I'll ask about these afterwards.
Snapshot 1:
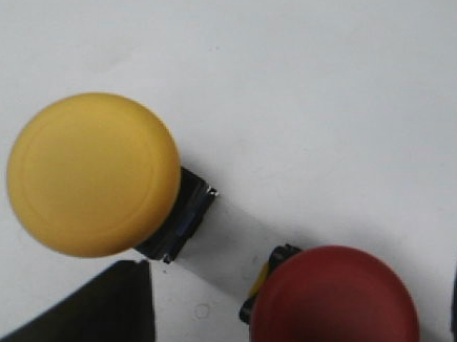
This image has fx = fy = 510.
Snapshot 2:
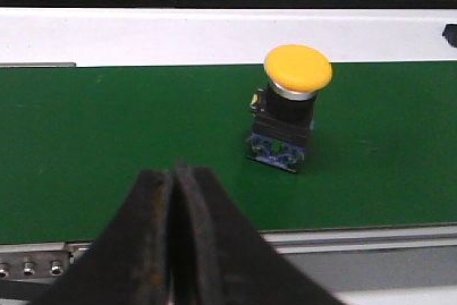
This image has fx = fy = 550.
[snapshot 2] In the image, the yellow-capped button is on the right.
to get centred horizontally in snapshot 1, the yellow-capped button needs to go right.
